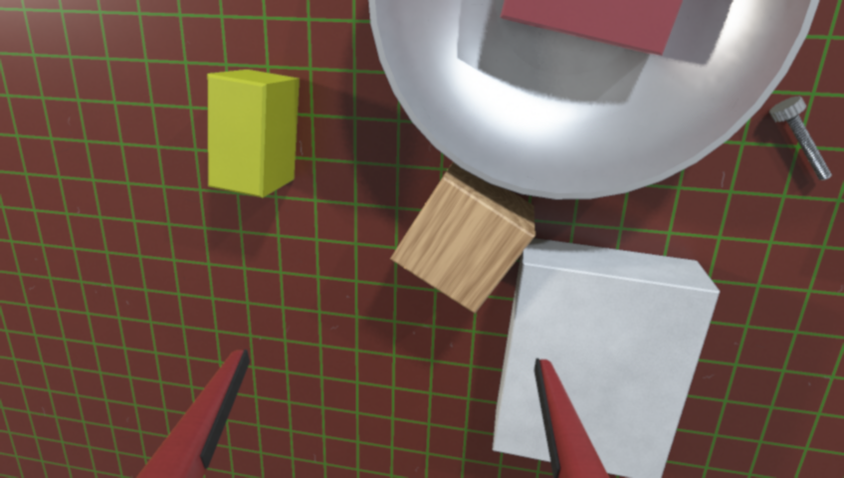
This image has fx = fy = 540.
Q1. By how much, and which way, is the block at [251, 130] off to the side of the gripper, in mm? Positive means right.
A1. -89

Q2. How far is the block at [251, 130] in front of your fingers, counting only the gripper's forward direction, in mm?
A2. 173

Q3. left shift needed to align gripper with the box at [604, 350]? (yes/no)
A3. No

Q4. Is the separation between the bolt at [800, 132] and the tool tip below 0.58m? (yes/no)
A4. Yes

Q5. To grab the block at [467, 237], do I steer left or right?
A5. right

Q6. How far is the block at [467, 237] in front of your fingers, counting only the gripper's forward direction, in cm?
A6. 14

